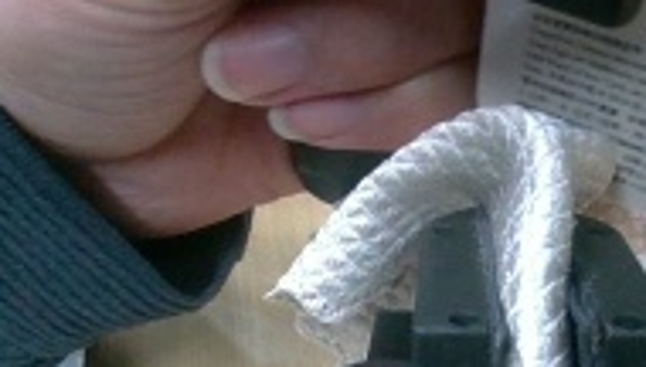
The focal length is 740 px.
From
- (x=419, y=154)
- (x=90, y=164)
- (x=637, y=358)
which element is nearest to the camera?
(x=637, y=358)

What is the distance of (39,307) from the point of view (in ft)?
0.46

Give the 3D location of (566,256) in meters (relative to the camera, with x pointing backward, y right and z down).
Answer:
(-0.084, 0.029, 0.009)

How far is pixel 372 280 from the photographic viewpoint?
0.10 m

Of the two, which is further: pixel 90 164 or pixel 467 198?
pixel 90 164

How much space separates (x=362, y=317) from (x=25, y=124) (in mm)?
58

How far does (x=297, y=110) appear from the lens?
0.11 metres

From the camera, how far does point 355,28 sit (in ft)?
0.33

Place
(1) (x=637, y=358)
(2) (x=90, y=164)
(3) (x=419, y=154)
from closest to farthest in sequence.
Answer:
(1) (x=637, y=358) < (3) (x=419, y=154) < (2) (x=90, y=164)

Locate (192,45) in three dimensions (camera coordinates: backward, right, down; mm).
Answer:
(-102, -16, -18)

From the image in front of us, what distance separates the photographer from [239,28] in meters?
0.10

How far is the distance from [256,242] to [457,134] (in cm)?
16.3

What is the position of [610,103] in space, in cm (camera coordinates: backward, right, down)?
(-9.2, 3.7, -1.1)

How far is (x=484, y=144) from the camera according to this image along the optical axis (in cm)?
9.3

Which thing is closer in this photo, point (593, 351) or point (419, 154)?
point (593, 351)

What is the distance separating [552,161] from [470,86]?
21 millimetres

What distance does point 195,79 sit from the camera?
0.11 meters

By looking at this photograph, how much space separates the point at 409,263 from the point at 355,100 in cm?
2.5

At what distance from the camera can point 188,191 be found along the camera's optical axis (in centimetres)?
13.3

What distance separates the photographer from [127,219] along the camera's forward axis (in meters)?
0.14

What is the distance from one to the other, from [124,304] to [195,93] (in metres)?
0.05

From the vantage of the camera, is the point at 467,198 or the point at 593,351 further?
the point at 467,198

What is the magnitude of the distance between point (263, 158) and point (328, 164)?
0.058 feet
